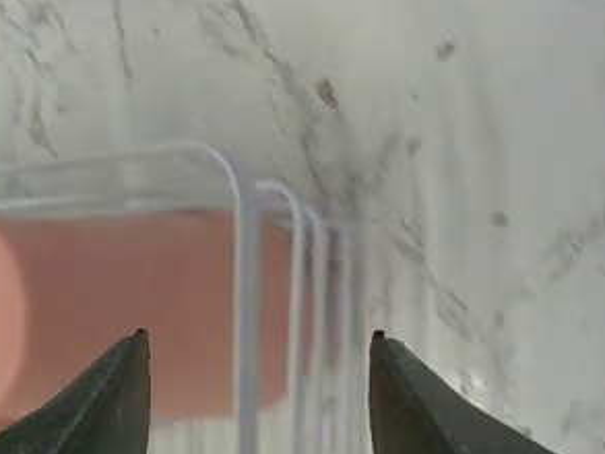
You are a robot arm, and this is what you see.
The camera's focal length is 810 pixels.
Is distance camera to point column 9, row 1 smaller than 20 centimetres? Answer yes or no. no
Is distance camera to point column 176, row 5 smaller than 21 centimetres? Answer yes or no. no
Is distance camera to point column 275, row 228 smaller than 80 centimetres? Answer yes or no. yes
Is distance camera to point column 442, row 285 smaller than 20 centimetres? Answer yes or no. no
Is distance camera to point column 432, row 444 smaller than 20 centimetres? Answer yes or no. yes
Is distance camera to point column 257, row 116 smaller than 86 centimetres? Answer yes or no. yes
